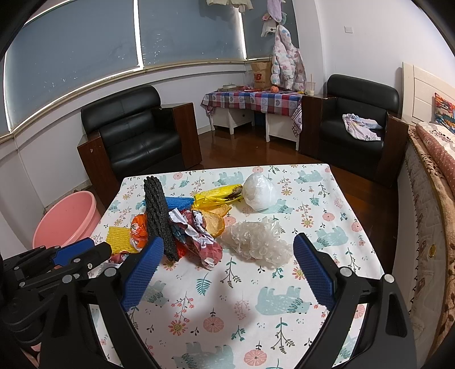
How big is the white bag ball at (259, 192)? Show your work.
Physical size ≈ 6.0 cm
Endpoints: (247, 178), (271, 206)
Apparent size = sqrt((271 - 247)^2 + (206 - 178)^2) = 37 px
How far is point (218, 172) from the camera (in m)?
0.39
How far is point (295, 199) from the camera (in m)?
0.31
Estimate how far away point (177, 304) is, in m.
0.17
